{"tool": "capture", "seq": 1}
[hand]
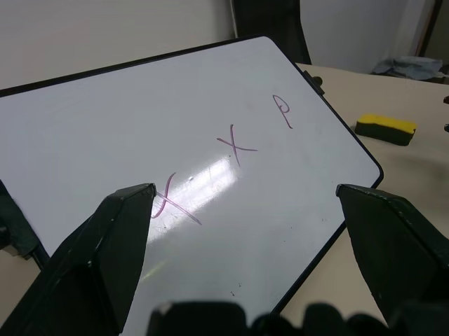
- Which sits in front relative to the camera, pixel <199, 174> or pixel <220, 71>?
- Going with pixel <199, 174>.
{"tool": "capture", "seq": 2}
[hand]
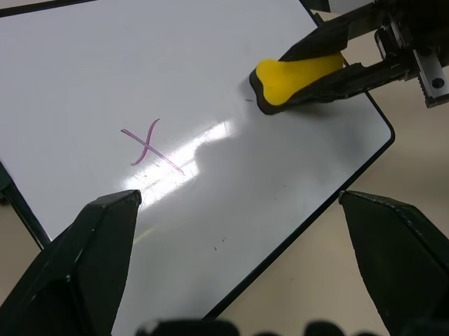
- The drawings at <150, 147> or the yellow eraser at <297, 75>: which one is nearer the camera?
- Should be the drawings.
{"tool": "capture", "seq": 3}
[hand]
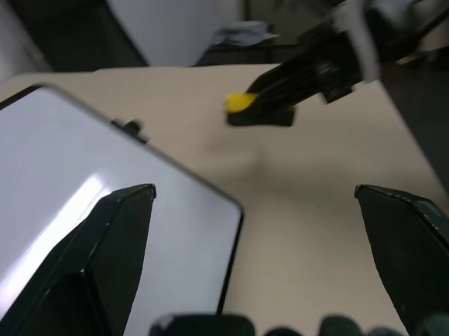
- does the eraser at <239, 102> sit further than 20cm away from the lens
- Yes.
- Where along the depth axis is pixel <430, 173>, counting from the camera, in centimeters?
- Approximately 31.6cm.
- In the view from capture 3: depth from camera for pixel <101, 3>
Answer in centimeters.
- Looks like 86.1cm.
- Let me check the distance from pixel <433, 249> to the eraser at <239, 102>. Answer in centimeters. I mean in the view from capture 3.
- Best guess: 24.5cm.
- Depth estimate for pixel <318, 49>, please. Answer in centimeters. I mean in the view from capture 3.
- 24.5cm, roughly.
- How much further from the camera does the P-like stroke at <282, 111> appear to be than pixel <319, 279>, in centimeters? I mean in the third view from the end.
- 6.1cm behind.
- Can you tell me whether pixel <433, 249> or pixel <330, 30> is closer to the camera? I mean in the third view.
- Pixel <433, 249> sits closer.
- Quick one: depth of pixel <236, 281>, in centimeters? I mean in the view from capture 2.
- Roughly 17.1cm from the viewpoint.
